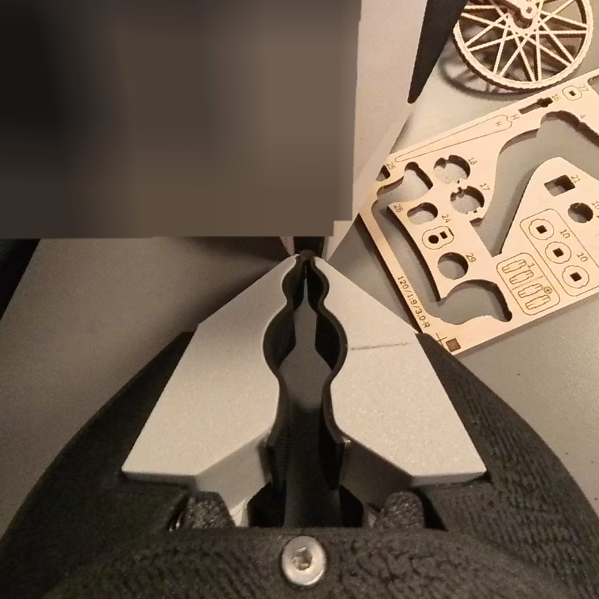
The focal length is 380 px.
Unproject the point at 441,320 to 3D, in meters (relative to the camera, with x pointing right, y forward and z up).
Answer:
(0.056, 0.147, -0.008)

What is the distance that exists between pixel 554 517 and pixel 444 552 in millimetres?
21

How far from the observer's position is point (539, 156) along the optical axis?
0.164m

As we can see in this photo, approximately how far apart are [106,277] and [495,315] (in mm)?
163

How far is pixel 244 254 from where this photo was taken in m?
0.166

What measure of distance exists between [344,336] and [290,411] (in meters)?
0.060

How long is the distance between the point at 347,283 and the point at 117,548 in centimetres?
8.4

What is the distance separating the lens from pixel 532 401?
0.440 feet

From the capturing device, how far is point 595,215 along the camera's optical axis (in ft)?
0.490

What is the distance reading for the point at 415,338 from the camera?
0.094m

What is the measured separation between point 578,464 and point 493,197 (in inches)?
4.15

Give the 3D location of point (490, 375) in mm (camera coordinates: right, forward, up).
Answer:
(70, 139, -28)

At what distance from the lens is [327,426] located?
0.074 m

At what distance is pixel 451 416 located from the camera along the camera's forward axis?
7.4cm

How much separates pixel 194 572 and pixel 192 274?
129 mm

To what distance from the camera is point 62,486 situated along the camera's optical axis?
0.064 metres

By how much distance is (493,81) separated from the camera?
17.1cm

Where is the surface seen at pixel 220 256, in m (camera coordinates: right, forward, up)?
(-0.034, 0.167, 0.019)
